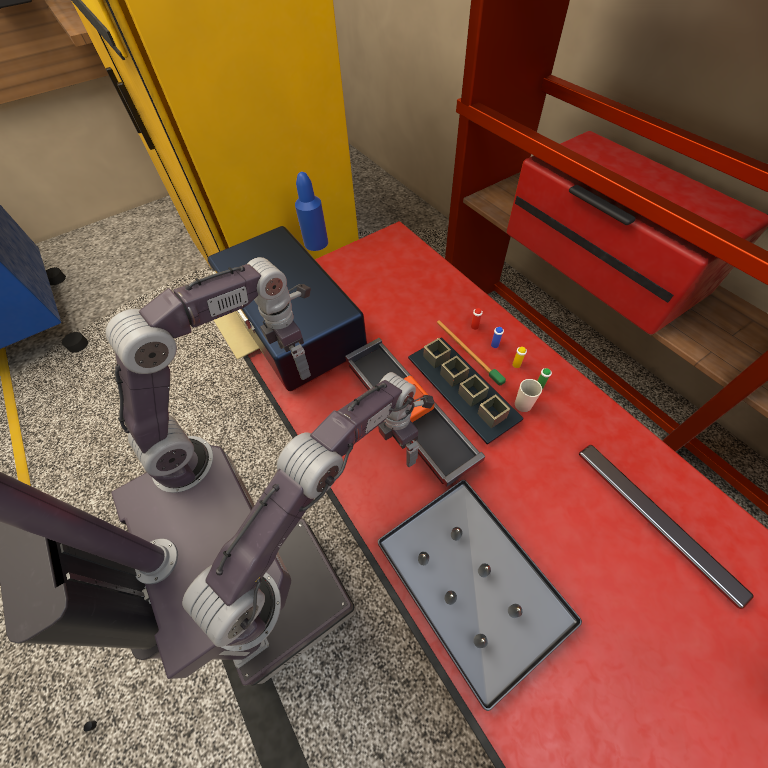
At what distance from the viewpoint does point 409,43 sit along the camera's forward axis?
261.7 centimetres

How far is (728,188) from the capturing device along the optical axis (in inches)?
62.86

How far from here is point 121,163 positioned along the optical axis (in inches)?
124.41

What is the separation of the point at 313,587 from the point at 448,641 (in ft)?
2.562

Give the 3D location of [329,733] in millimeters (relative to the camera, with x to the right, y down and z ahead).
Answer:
(-197, 1266, 1493)

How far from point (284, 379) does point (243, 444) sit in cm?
107.8

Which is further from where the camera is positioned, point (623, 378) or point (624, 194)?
point (623, 378)

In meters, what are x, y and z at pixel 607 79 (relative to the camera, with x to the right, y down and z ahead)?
(0.957, -1.304, 1.765)

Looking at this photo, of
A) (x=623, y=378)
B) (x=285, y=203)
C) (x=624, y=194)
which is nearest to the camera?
(x=624, y=194)

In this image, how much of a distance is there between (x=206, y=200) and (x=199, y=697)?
2.781 meters

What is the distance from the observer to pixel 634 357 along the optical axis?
2.351 m

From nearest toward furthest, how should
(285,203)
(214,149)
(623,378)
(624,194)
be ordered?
(624,194) < (214,149) < (285,203) < (623,378)

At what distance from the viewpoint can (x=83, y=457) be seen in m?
2.153

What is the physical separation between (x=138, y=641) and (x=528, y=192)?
1774 millimetres

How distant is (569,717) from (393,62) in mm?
3514

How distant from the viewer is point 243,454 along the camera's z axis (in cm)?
212.6

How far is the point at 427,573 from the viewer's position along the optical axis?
38.71 inches

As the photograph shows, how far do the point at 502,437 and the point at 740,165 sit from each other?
3.846 ft

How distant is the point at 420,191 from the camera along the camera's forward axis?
10.814ft

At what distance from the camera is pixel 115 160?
312.6 cm

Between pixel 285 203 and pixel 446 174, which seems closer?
pixel 285 203

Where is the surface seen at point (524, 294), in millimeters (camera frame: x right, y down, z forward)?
(914, -582, 2682)
